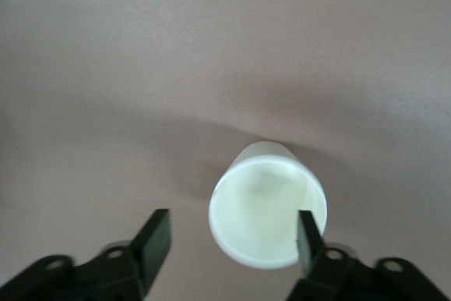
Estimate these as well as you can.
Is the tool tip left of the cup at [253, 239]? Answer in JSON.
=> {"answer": true}
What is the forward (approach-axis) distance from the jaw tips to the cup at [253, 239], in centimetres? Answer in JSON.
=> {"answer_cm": 4.8}
